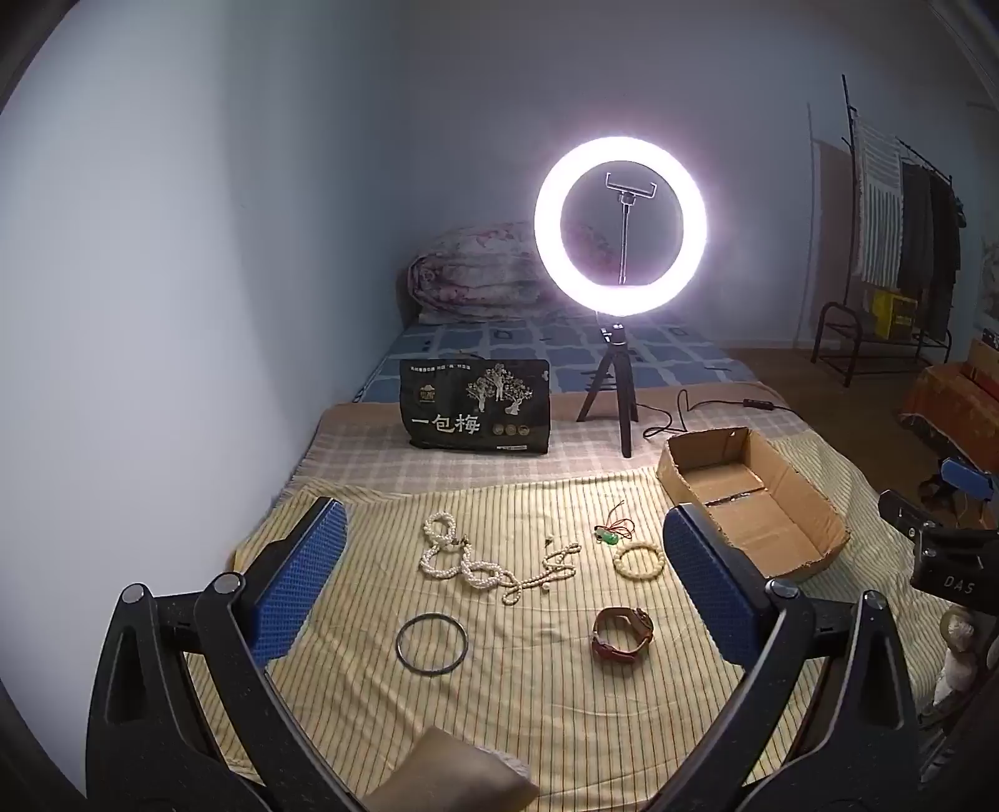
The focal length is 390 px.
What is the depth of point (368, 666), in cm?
28.8
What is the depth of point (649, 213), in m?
0.479
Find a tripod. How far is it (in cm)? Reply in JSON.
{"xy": [615, 353], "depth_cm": 57.8}
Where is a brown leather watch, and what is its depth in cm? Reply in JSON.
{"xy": [640, 621], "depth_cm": 30.9}
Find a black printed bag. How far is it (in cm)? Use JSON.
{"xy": [462, 404], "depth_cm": 59.5}
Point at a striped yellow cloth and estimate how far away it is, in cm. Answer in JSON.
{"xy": [539, 698], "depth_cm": 26.2}
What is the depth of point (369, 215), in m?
0.955
